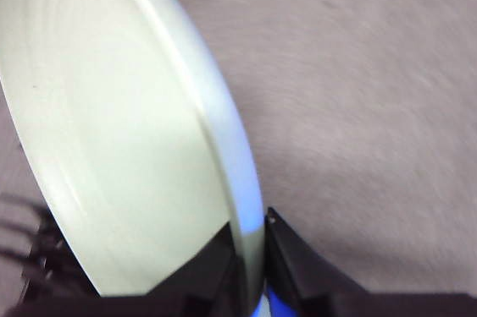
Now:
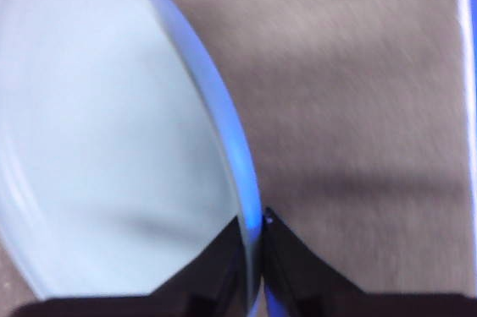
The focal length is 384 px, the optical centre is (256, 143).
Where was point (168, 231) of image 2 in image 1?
hidden
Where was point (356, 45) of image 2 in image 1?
[388, 166]
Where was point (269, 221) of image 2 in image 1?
on the gripper
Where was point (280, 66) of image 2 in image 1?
[309, 165]
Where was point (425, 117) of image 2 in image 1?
[446, 254]
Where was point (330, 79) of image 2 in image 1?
[356, 190]
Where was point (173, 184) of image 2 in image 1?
hidden
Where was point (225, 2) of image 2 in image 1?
[270, 93]
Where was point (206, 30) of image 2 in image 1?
[243, 113]
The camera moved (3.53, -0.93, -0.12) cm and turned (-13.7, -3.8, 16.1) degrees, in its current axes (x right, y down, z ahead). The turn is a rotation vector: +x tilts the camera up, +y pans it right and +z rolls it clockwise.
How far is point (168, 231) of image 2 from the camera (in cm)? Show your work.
Match in image 1: hidden, so can't triangulate
Depth by eye: about 16.1 cm
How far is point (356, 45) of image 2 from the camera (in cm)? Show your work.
Match in image 1: (388, 166)
Lens distortion: small
Without the rotation = (388, 166) rotated by (13.7, 3.8, -16.1) degrees = (409, 30)
Disparity in x = 409 - 356 = 53 px
Pixels from centre = 409 - 256 = 153 px
Depth = (focal length * move right - pixels from centre * move ahead) / disparity = (384 * 3.53 - 153 * (-0.12)) / 53 = (1355.52 - (-18.36)) / 53 = 1373.88 / 53 = 25.9 cm
